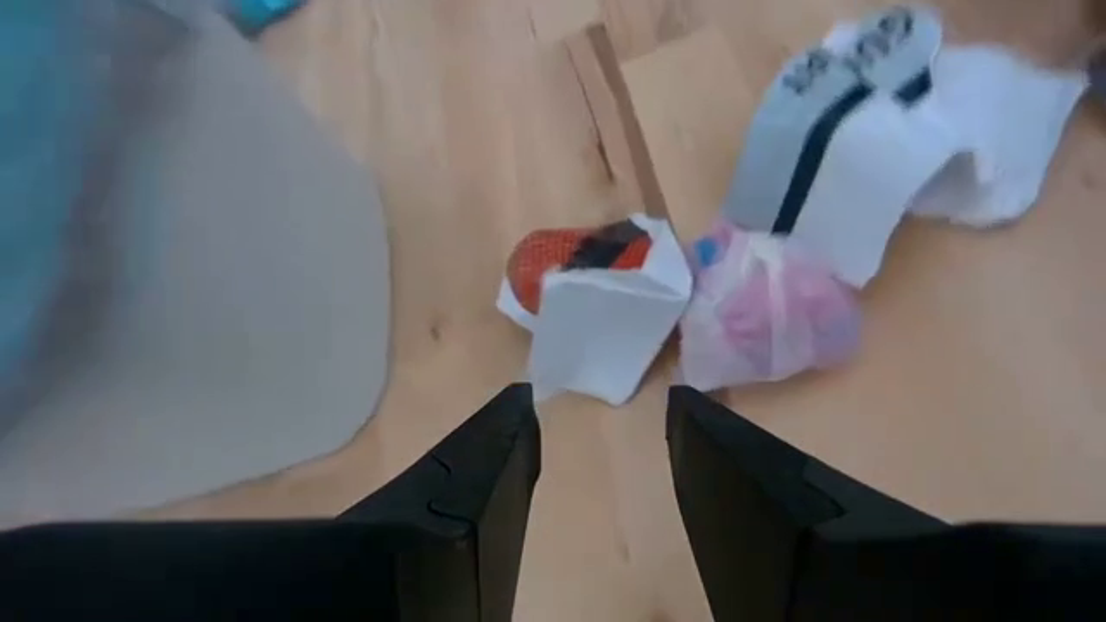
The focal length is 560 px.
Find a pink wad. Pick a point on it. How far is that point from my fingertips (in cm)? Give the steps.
Where the fingertips would meet: pixel (609, 414), depth ≈ 11.0 cm
Pink wad: pixel (771, 320), depth ≈ 15.8 cm
Ahead = object depth - fingertip depth = 15.8 - 11.0 = 4.8 cm
Right of the fingertips ≈ 5.0 cm
Down from the fingertips ≈ -1.8 cm
Straight-line distance = √(ahead² + right² + down²) = √(4.8² + 5.0² + (-1.8)²) = 7.2 cm
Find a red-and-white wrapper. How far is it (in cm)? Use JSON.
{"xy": [588, 296], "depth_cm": 17.2}
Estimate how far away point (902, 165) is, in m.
0.16
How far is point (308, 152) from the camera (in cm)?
21.0
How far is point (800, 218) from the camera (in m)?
0.18
